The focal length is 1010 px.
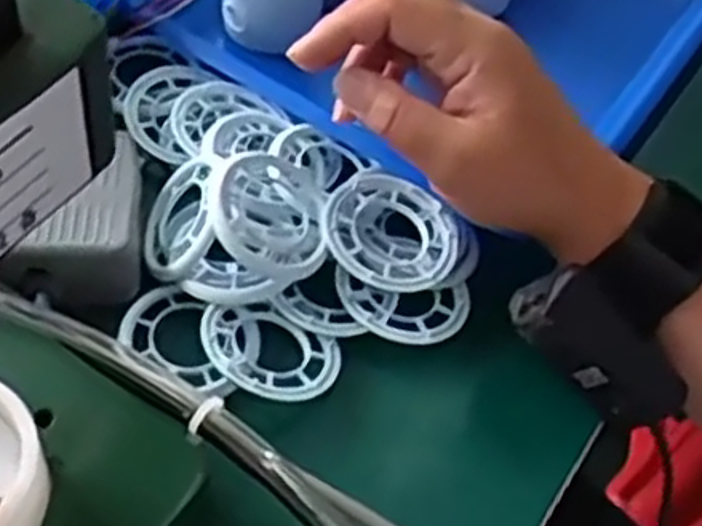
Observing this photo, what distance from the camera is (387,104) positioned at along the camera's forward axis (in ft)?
1.245

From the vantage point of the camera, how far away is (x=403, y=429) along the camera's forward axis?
40.3 centimetres

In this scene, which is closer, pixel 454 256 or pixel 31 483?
pixel 31 483

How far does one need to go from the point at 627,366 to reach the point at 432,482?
8.6 centimetres

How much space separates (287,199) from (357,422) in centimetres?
10.2

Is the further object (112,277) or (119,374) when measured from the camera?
(112,277)

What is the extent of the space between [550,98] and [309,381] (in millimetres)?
143

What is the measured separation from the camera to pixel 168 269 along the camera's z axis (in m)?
0.408

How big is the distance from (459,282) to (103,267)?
0.151 m

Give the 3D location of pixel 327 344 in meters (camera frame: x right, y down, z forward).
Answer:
(-0.010, 0.033, 0.412)

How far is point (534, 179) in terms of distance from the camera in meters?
0.386

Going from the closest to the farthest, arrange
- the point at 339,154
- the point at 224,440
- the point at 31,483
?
the point at 31,483
the point at 224,440
the point at 339,154

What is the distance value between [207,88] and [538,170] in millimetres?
169

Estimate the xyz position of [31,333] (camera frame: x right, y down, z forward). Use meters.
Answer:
(-0.115, 0.026, 0.355)

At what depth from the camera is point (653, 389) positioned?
0.393m

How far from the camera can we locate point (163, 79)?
477mm

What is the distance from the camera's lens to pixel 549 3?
24.67 inches

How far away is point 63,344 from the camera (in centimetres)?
35.5

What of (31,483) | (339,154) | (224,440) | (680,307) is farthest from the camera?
(339,154)

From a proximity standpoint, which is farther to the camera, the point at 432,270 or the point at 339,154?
the point at 339,154

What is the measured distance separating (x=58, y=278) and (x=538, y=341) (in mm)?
191

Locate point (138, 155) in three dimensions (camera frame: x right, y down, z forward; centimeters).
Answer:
(-9.6, -4.8, 44.7)

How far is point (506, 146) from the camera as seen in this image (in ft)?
1.239
